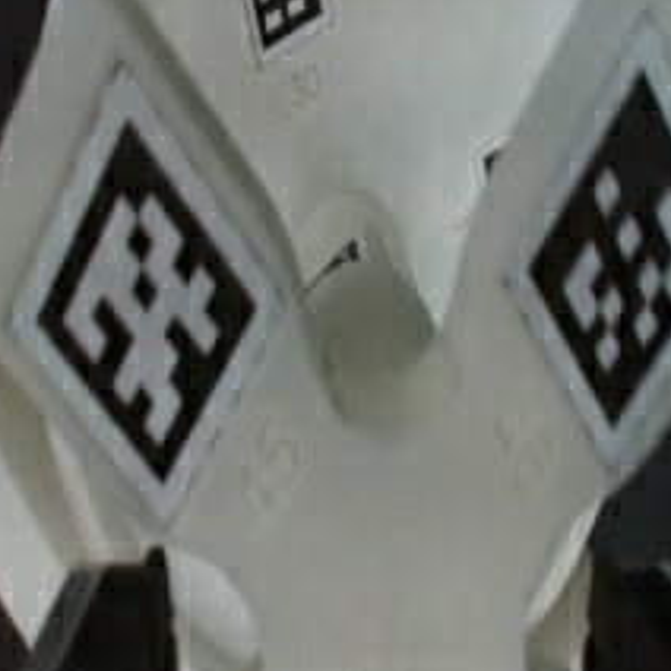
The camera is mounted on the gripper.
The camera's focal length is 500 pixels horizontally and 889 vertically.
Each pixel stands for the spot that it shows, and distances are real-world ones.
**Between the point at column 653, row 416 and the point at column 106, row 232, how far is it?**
77 mm

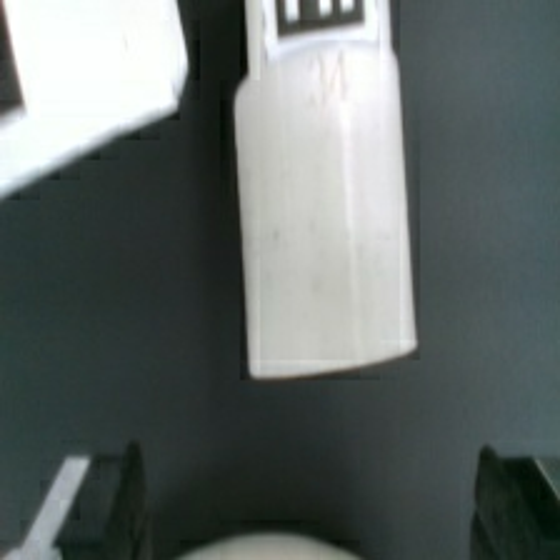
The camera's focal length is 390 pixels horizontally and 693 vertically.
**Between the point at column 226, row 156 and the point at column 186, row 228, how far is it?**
18 mm

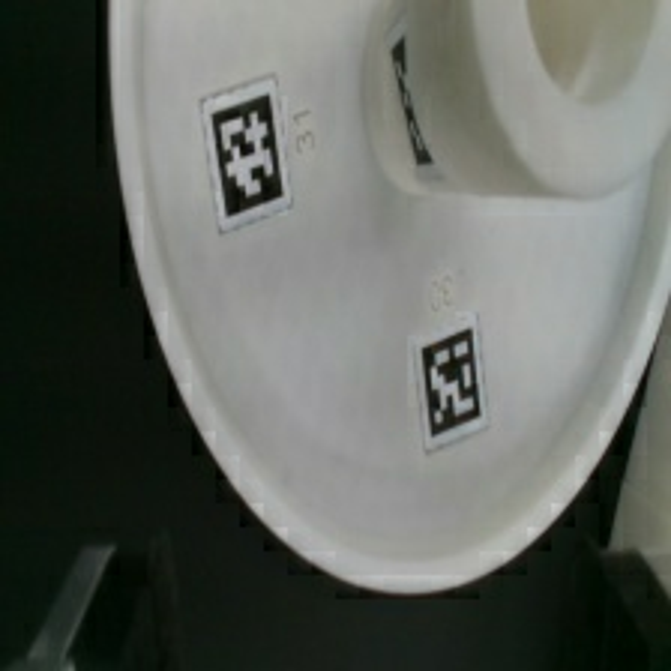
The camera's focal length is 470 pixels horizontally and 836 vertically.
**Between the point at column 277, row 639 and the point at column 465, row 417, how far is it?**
88 mm

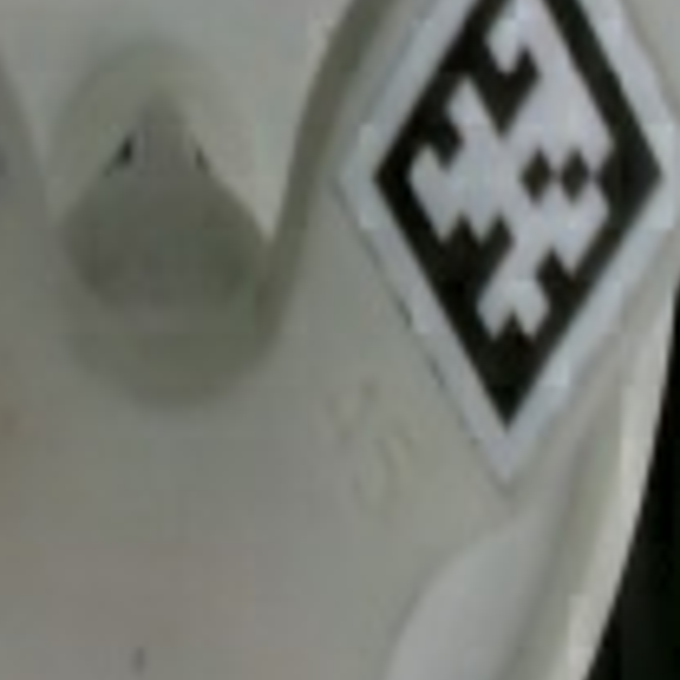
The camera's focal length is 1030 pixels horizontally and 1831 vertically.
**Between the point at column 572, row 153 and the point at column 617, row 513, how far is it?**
133 mm

